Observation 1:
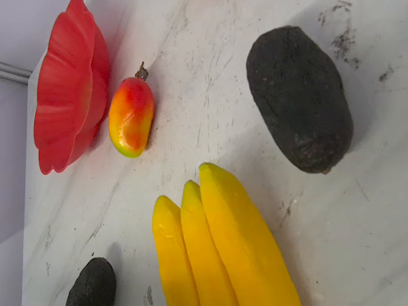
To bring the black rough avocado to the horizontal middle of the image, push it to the left.
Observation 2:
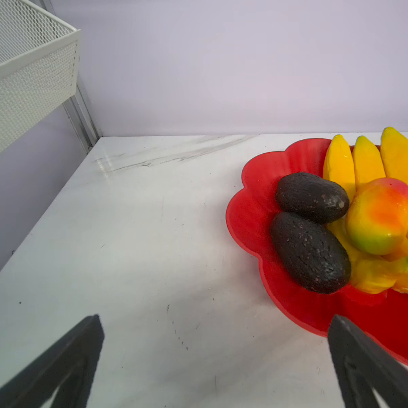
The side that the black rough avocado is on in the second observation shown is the right.
